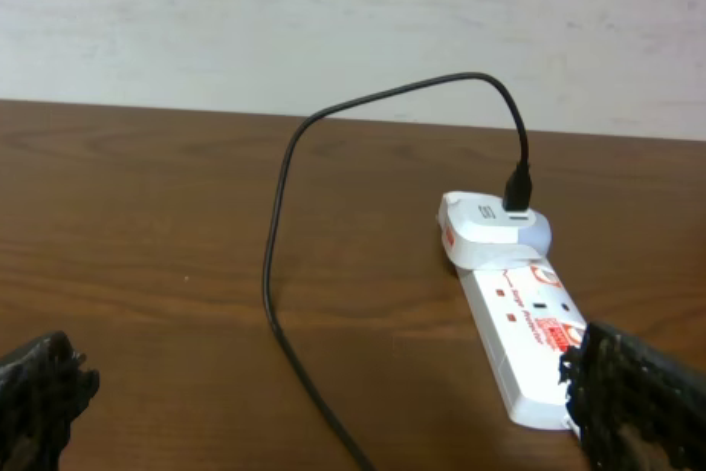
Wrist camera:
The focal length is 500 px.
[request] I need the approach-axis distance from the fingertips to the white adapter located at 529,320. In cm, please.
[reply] 16.9 cm
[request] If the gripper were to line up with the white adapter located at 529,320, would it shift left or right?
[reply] right
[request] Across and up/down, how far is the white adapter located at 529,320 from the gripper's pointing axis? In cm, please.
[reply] right: 12.8 cm, down: 12.3 cm
